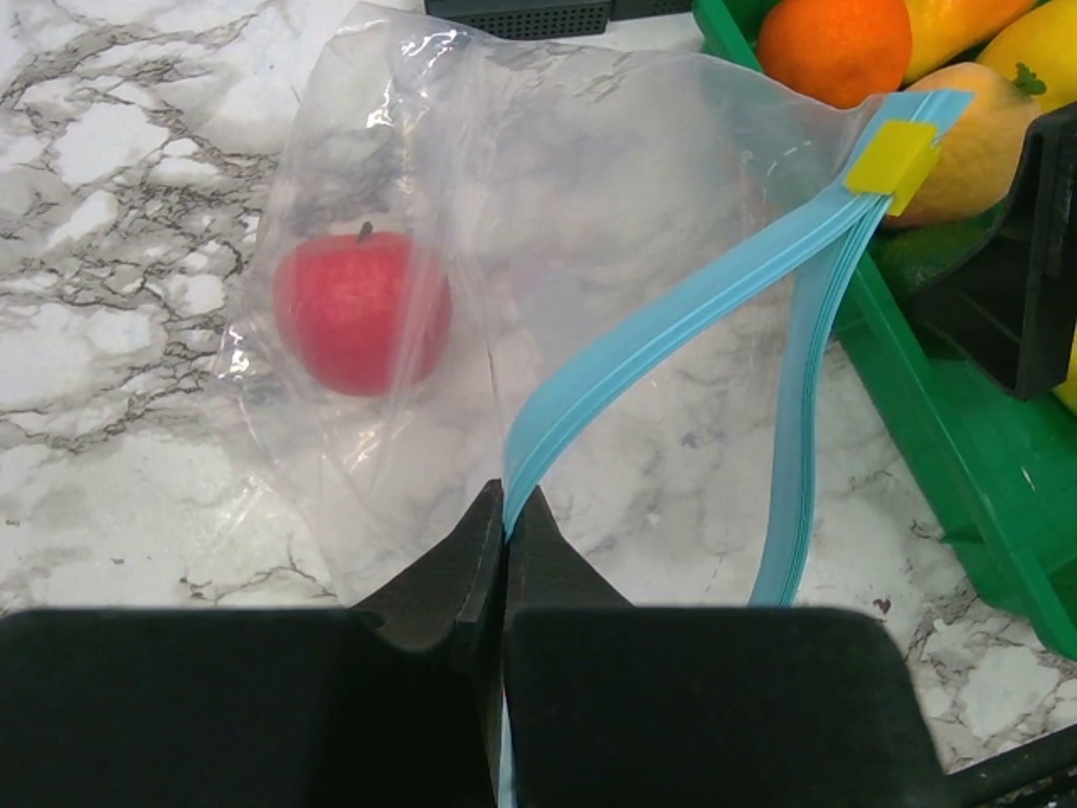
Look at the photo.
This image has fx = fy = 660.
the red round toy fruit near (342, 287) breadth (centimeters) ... 7.7
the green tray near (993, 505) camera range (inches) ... 11.7
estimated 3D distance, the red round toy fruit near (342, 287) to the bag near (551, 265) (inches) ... 4.9
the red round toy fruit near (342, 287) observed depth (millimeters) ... 276
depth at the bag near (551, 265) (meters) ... 0.358
